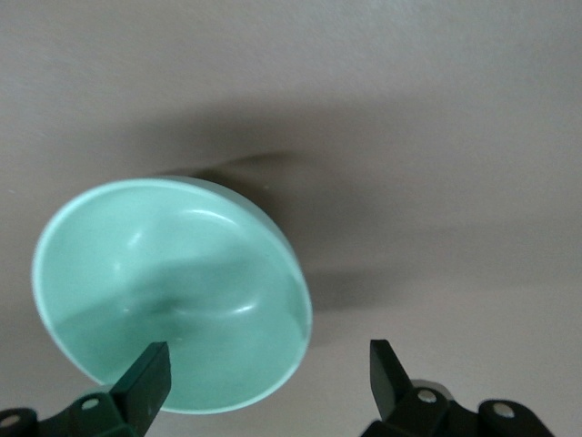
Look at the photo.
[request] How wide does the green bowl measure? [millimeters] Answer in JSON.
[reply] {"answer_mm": 132}
